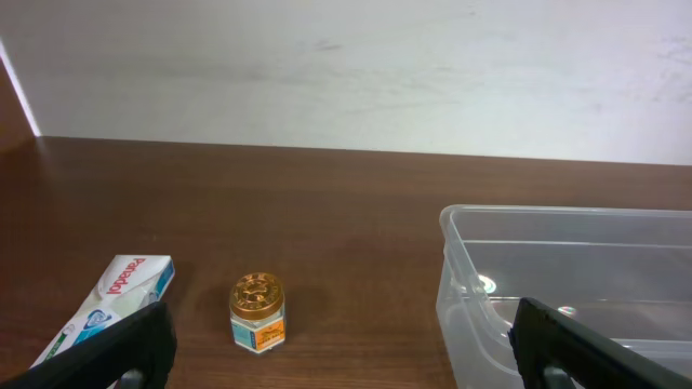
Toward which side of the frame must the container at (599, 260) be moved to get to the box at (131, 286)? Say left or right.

Left.

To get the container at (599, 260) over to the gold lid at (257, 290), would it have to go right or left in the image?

Left.

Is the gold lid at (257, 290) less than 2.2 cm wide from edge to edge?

No.

